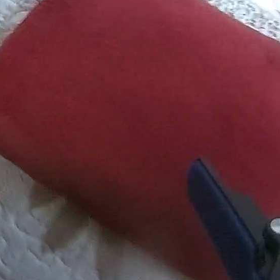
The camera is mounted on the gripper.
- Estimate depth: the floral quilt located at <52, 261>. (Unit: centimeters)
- Depth: 24.4cm.
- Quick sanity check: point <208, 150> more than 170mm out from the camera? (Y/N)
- Y.
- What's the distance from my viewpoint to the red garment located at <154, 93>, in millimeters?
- It's roughly 275mm from the lens.
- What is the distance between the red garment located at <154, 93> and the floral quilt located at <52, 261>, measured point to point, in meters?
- Roughly 0.170m.
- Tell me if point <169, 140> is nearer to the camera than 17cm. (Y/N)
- N.
